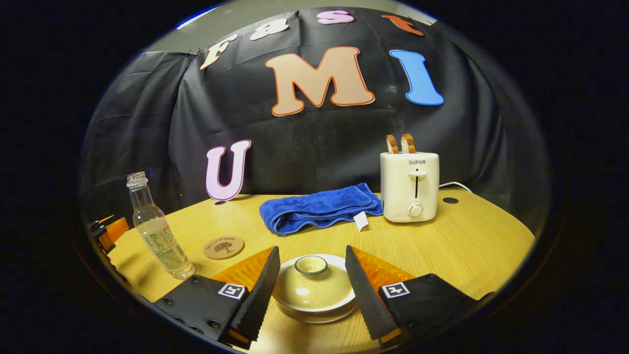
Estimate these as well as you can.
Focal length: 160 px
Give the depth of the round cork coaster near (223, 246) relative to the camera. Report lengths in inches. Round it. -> 10
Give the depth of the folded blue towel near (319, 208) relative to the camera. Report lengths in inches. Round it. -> 17
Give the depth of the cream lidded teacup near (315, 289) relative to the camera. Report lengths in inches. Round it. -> 4
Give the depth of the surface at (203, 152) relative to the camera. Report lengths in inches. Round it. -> 29
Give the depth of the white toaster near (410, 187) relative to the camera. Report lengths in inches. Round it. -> 11
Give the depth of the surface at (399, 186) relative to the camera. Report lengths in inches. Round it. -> 12
